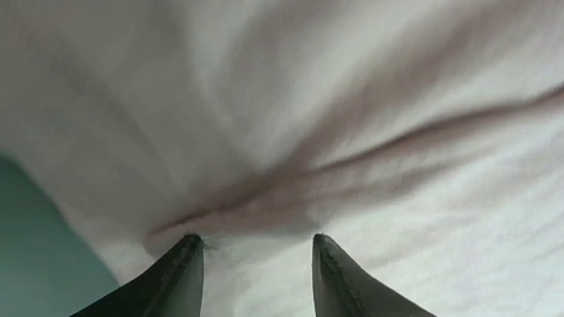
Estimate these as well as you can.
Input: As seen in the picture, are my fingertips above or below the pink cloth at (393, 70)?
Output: Below
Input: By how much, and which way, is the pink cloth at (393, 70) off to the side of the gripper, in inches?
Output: Right by 1.4 inches
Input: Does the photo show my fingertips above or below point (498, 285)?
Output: Above
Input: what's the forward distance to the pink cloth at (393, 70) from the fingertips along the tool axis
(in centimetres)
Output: Around 2.2 centimetres
